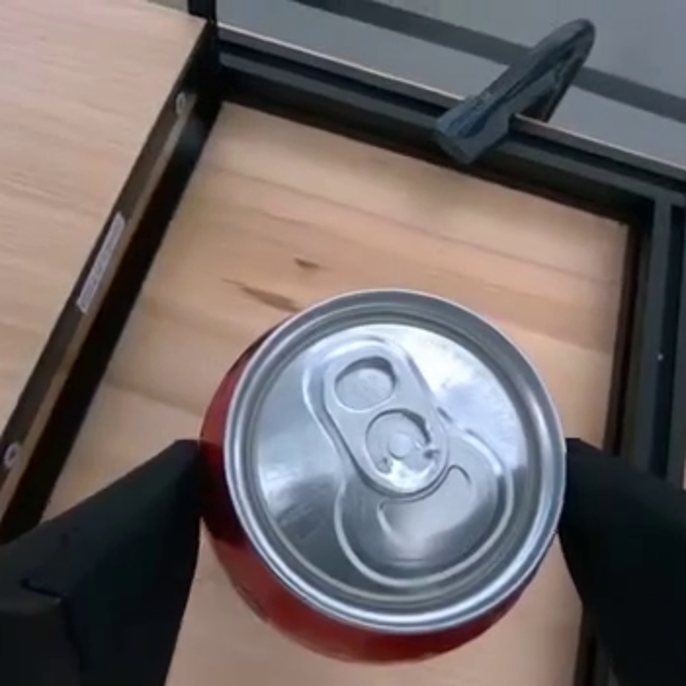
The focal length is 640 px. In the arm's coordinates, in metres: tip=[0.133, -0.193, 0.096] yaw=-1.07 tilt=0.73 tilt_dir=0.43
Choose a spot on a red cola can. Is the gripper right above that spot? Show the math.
Red cola can: at (384, 440)
Spot straight below the gripper: (387, 462)
Gap right in the picture ≈ -0.002 m
Gap up in the picture ≈ 0.000 m
Picture right, in the arm's axes = (cos(yaw), sin(yaw)) = (cos(-1.07), sin(-1.07)) = (0.480, -0.877)
Picture up, in the arm's axes = (-sin(yaw), cos(yaw)) = (0.877, 0.480)
Move = gap right * picture right + gap up * picture up = -0.002 * (0.480, -0.877) + 0.000 * (0.877, 0.480) = (-0.001, 0.002) m
New position = tip + move = (0.133, -0.193) + (-0.001, 0.002) = (0.132, -0.191) m
Distance to move = sqrt((-0.001)^2 + 0.002^2) = 0.002 m
Lined up (within 0.02 m)? 0.002 < 0.02, so yes
